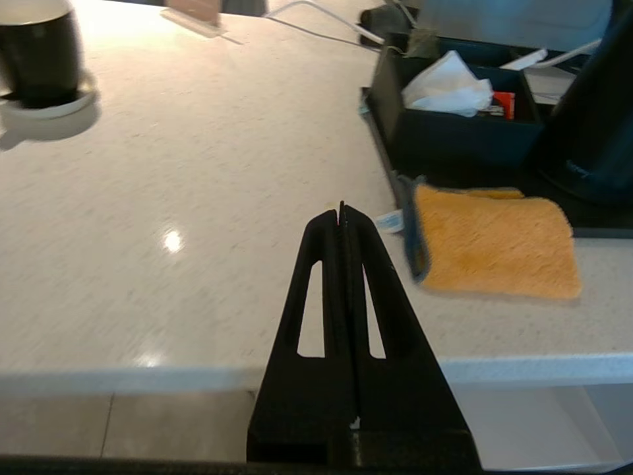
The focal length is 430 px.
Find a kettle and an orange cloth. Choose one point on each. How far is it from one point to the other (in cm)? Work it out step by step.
Kettle: pixel (632, 112), depth ≈ 41.0 cm
Orange cloth: pixel (494, 247), depth ≈ 37.7 cm
Gap across the image ≈ 19.9 cm
Depth gap = 41.0 - 37.7 = 3.3 cm
Distance = sqrt(gap across the image^2 + depth gap^2) = sqrt(19.9^2 + 3.3^2) = 20.2 cm
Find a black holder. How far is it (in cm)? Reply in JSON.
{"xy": [448, 135], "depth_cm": 44.4}
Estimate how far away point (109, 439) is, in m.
1.019
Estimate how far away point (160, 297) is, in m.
0.312
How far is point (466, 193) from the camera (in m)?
0.427
